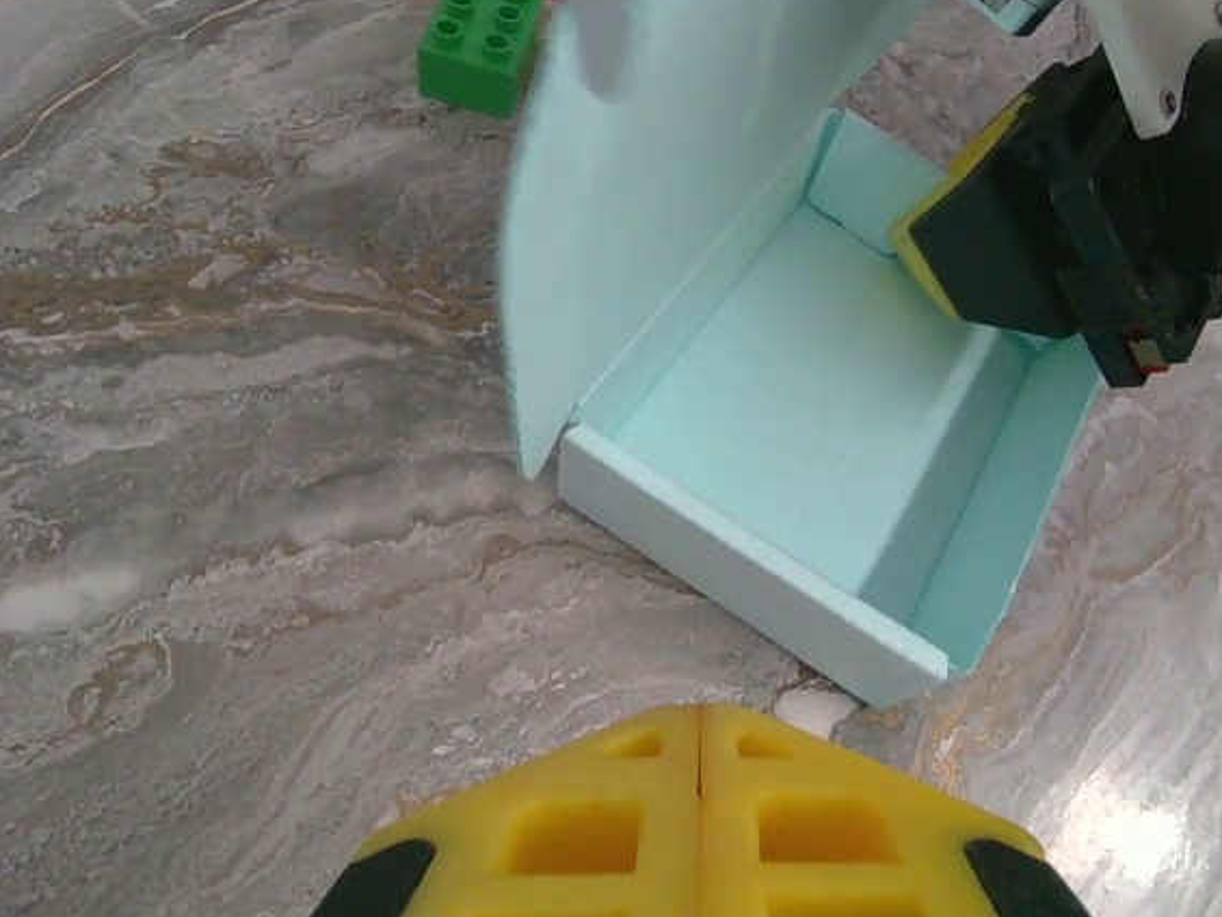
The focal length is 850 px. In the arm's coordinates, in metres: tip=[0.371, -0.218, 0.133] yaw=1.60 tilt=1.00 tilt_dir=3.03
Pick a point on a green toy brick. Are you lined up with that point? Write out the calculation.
Green toy brick: at (479, 52)
Going straight down, the gripper lands at: (590, 851)
Error right in the picture ≈ -0.054 m
Error up in the picture ≈ 0.233 m
Picture right, in the arm's axes = (cos(yaw), sin(yaw)) = (cos(1.60), sin(1.60)) = (-0.029, 1.000)
Picture up, in the arm's axes = (-sin(yaw), cos(yaw)) = (-1.000, -0.029)
Move = error right * picture right + error up * picture up = -0.054 * (-0.029, 1.000) + 0.233 * (-1.000, -0.029) = (-0.231, -0.061) m
Goal = tip + move = (0.371, -0.218) + (-0.231, -0.061) = (0.140, -0.279) m
Distance to move = sqrt((-0.231)^2 + (-0.061)^2) = 0.239 m
Lined up (within 0.02 m)? 0.239 >= 0.02, so no
